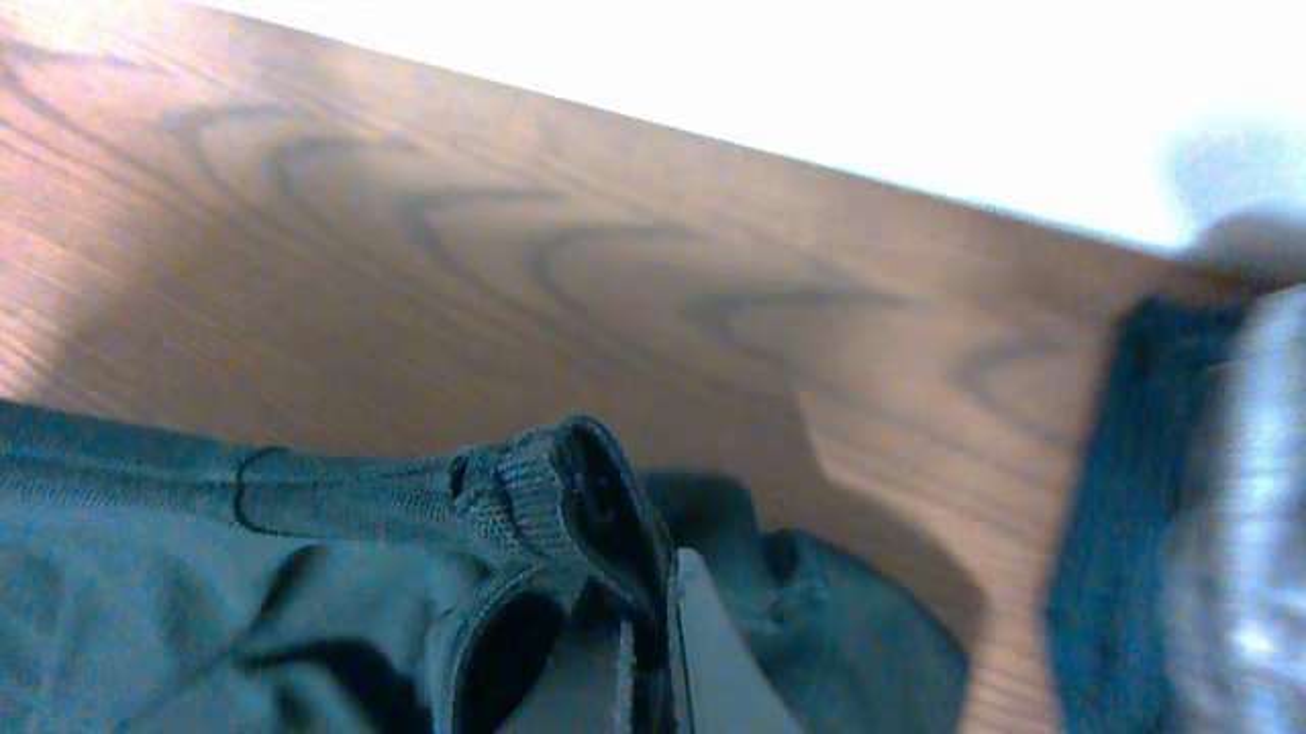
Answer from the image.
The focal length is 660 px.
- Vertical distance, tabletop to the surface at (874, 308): 0 centimeters.
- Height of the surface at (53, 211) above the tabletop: 0 centimeters.
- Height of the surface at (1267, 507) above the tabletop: 9 centimeters.
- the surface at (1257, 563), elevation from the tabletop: 9 centimeters.
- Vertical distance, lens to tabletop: 34 centimeters.
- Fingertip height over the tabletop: 24 centimeters.
